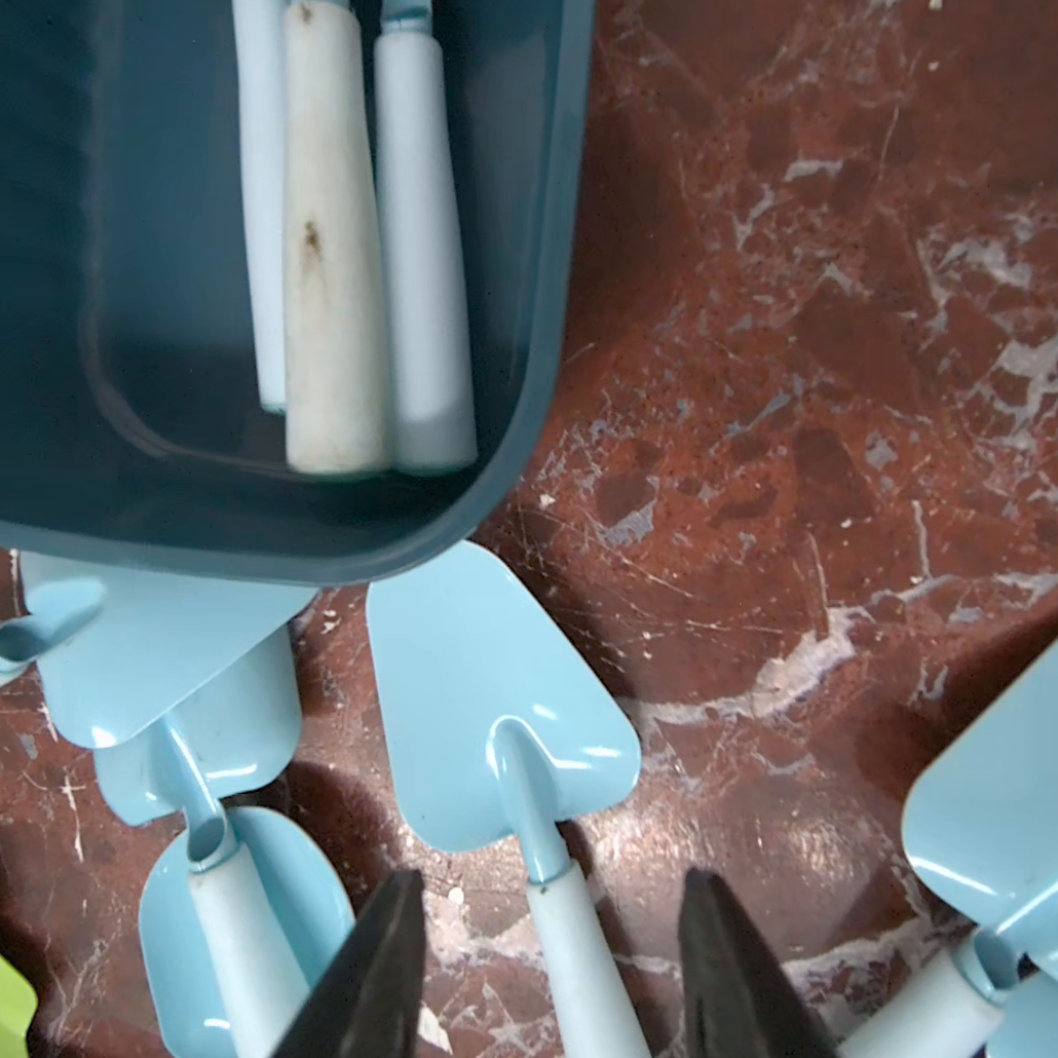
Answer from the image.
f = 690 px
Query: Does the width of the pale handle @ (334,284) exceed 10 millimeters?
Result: Yes
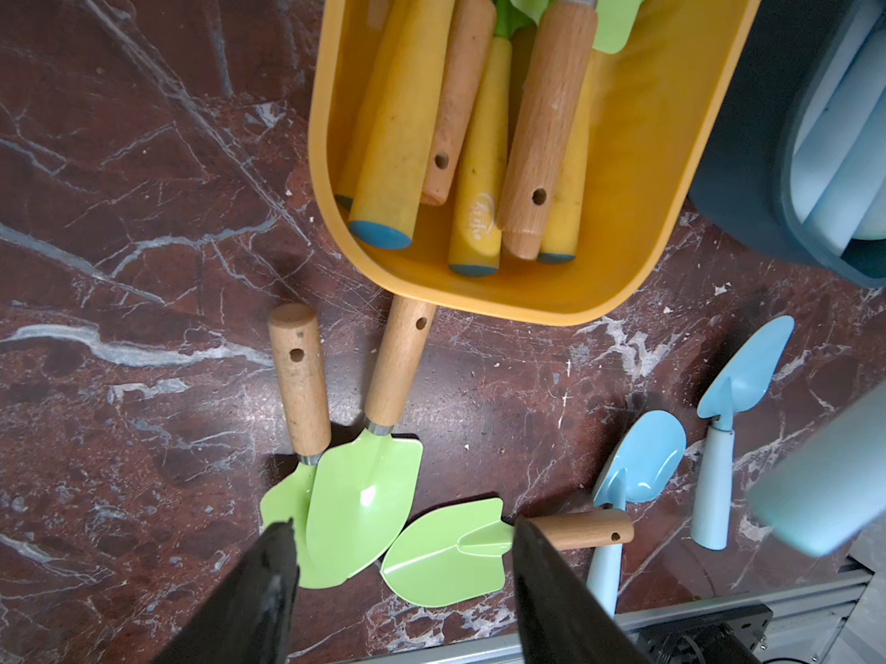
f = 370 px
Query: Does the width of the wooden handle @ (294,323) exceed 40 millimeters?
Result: No
